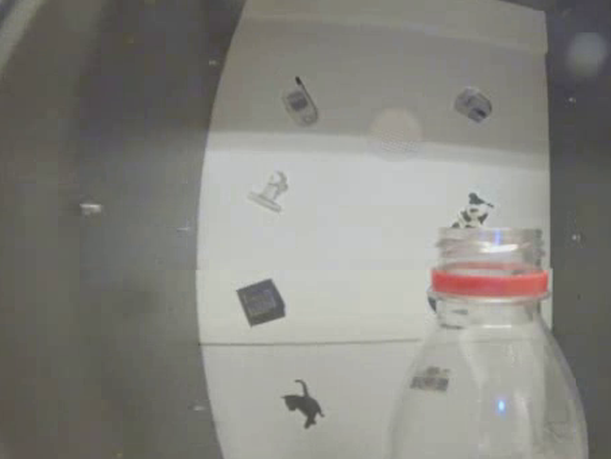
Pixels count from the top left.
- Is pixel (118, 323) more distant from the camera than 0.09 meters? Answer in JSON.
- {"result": true}
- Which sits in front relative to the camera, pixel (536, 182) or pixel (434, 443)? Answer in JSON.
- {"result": "pixel (434, 443)"}
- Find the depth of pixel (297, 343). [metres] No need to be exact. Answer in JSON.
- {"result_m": 0.39}
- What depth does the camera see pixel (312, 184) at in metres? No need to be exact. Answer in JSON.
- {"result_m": 0.42}
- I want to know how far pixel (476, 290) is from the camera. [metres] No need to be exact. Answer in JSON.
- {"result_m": 0.09}
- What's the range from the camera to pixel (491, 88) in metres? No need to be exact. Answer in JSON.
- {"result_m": 0.44}
